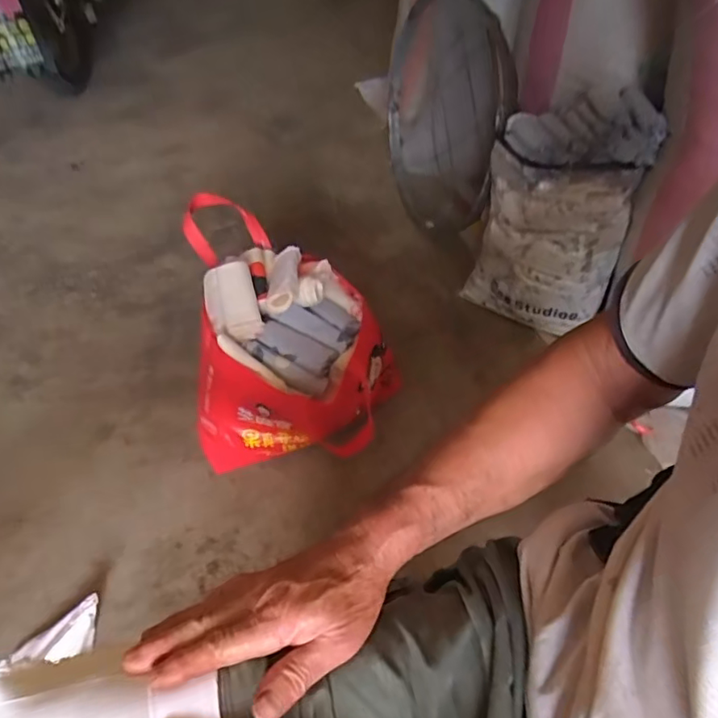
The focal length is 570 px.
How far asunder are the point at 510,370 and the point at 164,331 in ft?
2.437

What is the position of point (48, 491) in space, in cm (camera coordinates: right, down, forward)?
(-53.0, 22.6, 97.0)

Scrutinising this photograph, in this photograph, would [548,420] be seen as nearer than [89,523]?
Yes

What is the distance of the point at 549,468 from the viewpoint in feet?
1.402

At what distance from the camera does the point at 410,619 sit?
1.330 ft

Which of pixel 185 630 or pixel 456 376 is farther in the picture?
pixel 456 376

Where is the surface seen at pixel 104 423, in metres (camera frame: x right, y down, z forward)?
(-0.482, 0.123, 1.077)

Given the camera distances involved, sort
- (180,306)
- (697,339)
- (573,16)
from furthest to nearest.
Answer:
1. (180,306)
2. (573,16)
3. (697,339)

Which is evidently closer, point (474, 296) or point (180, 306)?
point (474, 296)

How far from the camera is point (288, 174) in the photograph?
1662 millimetres

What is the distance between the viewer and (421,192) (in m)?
1.460

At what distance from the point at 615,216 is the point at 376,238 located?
65.3 centimetres

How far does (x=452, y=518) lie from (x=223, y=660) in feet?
0.581

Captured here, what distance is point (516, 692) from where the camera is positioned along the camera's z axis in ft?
1.157

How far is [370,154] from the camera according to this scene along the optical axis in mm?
1711

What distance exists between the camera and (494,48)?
99.0 centimetres

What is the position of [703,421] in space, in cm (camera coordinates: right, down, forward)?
(18.1, 3.3, 29.9)

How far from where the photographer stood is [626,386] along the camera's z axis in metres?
0.412

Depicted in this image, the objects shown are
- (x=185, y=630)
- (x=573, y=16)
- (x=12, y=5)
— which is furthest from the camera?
(x=12, y=5)

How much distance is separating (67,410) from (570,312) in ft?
3.234

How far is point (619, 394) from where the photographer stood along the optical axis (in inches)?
16.39

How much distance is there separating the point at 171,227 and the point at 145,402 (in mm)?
558

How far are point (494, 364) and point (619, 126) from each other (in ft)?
1.535
